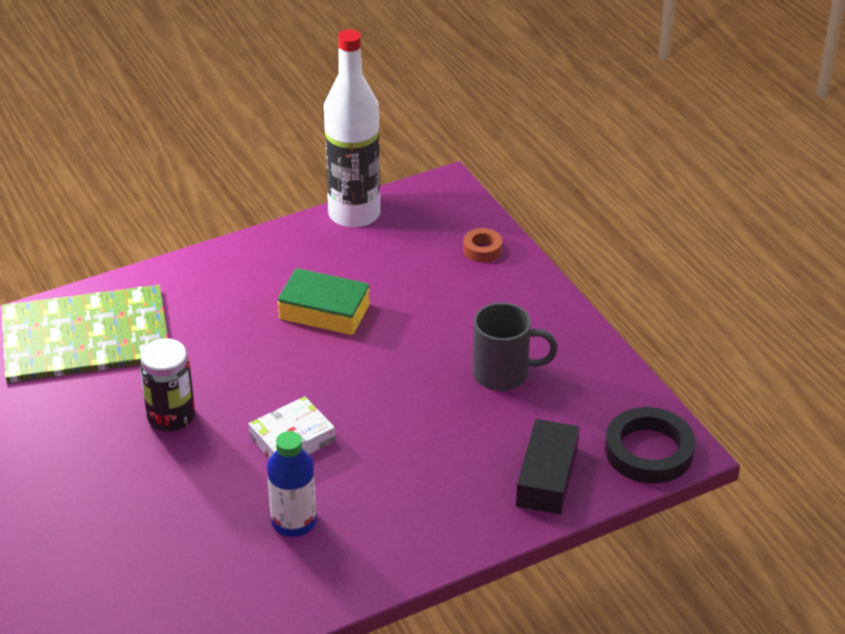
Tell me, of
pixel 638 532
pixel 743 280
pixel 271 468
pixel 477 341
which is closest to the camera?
pixel 271 468

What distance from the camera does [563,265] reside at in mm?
3600

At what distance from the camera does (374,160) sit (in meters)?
2.522

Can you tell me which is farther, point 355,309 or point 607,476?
point 355,309

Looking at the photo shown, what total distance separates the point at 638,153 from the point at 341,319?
1.651 m

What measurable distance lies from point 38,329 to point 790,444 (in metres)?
1.460

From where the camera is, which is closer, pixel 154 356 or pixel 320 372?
pixel 154 356

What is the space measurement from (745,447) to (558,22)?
146.0 cm

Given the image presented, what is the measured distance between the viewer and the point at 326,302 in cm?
239.6

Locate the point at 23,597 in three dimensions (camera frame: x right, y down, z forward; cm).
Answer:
(-46.3, 32.5, 205.8)

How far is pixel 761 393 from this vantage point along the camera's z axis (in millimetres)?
3320

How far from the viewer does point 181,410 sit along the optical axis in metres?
2.240

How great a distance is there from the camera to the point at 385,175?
150.63 inches

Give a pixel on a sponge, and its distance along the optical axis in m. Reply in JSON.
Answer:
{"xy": [324, 301], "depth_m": 2.397}

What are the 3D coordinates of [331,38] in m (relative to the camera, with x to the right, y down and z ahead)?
(-0.217, -0.664, 4.236)

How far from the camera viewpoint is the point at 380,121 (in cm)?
397.9

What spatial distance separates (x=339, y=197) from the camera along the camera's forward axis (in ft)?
8.371

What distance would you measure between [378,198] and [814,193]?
1505 mm
